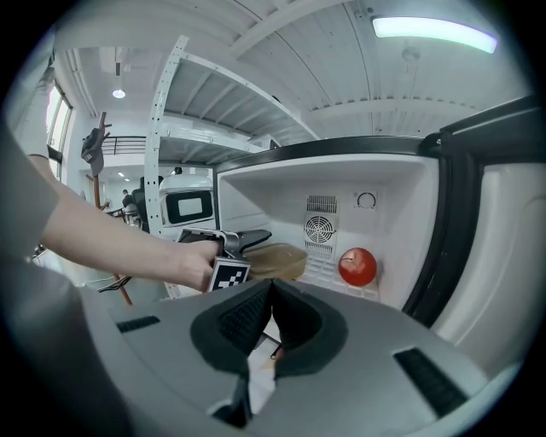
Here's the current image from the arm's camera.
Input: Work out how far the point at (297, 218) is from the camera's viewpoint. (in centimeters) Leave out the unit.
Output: 40.8
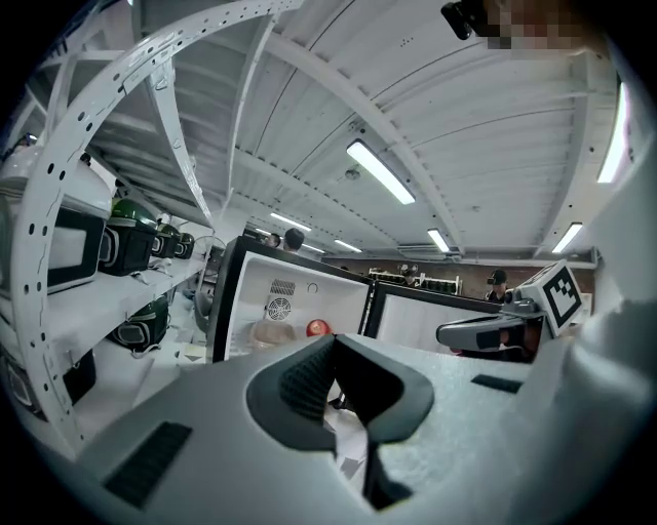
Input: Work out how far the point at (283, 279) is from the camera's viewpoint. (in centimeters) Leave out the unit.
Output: 52.1
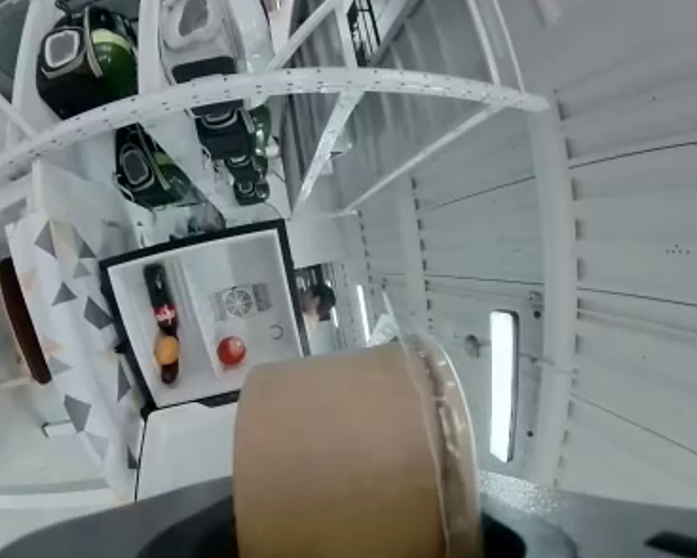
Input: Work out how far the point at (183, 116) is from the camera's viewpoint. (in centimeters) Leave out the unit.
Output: 68.7
